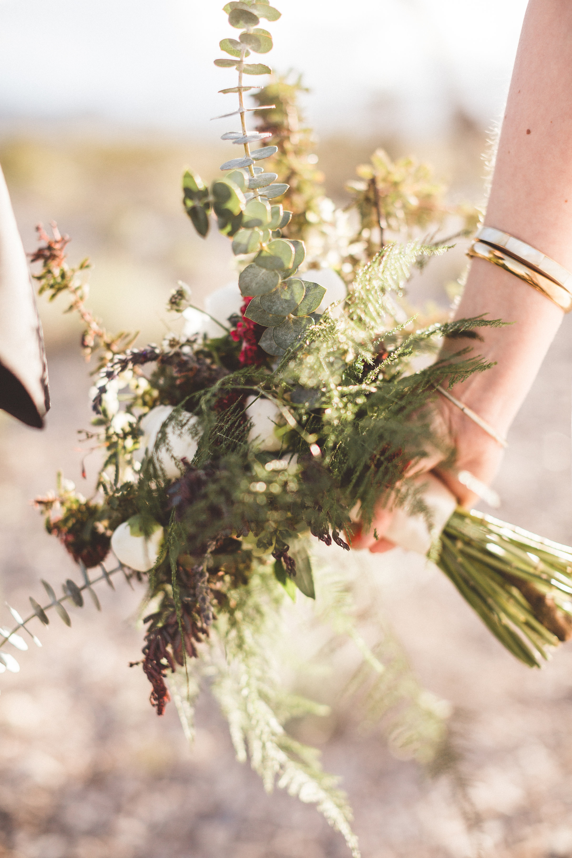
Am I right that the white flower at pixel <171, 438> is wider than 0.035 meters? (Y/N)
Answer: Y.
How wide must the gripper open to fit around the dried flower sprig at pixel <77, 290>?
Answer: I'd estimate 0.030 meters.
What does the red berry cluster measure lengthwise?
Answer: It measures roughly 0.048 meters.
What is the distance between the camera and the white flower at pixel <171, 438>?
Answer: 0.438 meters, roughly.
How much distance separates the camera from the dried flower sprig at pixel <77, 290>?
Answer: 0.492 meters or so.
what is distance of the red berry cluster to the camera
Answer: 0.448 meters, roughly.
